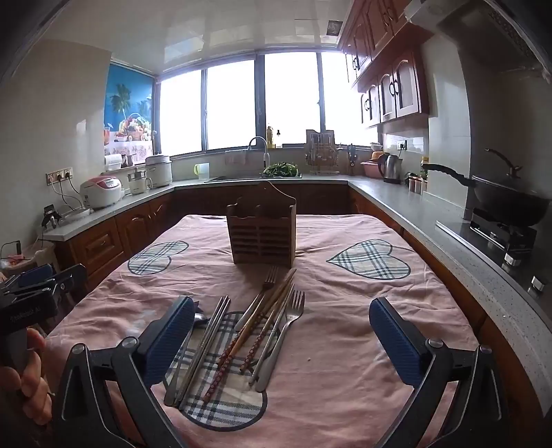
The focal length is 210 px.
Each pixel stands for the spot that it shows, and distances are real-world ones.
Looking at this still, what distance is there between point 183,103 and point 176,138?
1.521 feet

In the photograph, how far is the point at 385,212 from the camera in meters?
0.778

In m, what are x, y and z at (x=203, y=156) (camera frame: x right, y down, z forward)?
(-0.821, -0.858, 2.056)

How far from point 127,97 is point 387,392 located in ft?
9.000

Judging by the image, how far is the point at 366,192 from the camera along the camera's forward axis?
105.1cm

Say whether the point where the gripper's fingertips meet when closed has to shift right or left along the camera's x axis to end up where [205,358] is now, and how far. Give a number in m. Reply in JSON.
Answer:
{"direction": "left", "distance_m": 0.103}

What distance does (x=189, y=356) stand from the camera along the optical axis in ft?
0.797

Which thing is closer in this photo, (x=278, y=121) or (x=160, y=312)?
(x=160, y=312)

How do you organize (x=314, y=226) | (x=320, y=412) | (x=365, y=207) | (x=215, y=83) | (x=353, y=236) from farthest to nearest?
1. (x=215, y=83)
2. (x=365, y=207)
3. (x=314, y=226)
4. (x=353, y=236)
5. (x=320, y=412)

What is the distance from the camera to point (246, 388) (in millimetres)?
205

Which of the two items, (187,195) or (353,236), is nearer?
(353,236)

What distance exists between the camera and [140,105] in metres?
1.702

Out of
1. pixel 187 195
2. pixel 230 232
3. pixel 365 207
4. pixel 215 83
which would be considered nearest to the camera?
pixel 230 232

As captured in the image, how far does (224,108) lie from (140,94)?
1.082 m

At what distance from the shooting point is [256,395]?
0.641ft

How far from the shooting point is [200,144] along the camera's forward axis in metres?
2.190

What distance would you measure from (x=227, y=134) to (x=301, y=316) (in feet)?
7.613

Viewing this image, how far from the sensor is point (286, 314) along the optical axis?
1.088 feet

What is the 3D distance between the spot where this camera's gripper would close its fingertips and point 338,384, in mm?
174

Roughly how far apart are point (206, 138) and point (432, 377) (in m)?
2.592

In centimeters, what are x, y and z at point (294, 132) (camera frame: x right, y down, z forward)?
(14.5, -111.1, 207.8)

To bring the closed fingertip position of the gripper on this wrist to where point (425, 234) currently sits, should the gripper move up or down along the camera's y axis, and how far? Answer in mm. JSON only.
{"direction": "up", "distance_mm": 42}

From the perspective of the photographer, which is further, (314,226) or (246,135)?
(246,135)

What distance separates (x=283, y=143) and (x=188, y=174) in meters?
1.105

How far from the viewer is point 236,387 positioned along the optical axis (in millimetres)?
205

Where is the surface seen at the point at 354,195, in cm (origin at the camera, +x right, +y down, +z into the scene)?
(48.7, -27.3, 133.3)

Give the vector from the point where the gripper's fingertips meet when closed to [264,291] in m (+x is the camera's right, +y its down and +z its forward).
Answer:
(-0.032, 0.068, 0.263)
